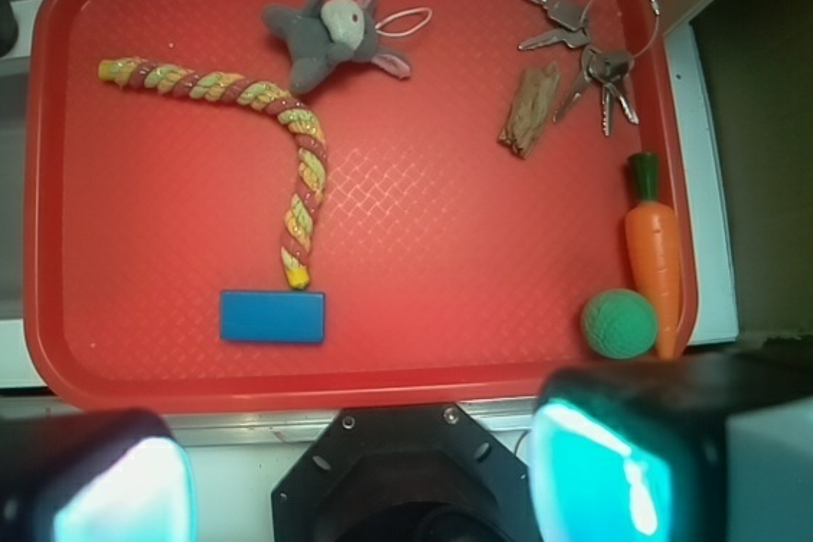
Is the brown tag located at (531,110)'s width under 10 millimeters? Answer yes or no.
no

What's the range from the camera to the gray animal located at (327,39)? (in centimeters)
28.6 centimeters

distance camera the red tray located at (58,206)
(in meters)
0.297 meters

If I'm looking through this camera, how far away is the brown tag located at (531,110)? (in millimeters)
289 millimeters

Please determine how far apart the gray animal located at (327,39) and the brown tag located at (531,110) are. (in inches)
5.2 inches

